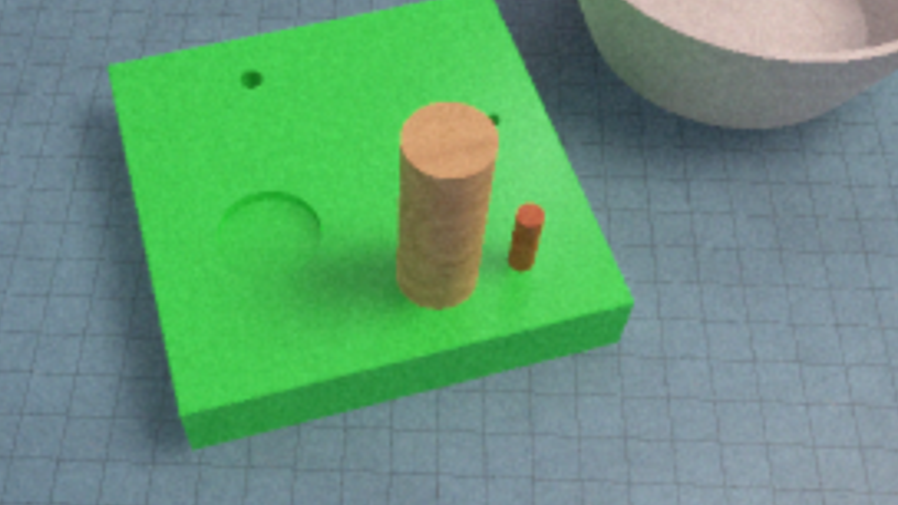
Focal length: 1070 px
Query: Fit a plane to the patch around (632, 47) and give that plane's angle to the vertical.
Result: about 20 deg
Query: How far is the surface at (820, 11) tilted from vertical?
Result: about 90 deg
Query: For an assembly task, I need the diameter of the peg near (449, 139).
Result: about 2 cm
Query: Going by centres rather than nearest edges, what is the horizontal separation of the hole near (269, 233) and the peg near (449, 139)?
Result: about 5 cm
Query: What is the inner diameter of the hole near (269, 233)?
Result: about 3 cm
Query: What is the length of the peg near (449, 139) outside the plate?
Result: about 6 cm
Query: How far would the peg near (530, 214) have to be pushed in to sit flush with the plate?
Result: about 2 cm
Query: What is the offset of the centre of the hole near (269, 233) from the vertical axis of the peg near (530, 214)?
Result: about 7 cm
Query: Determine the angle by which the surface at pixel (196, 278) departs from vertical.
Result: about 90 deg
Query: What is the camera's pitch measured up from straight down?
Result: about 34 deg
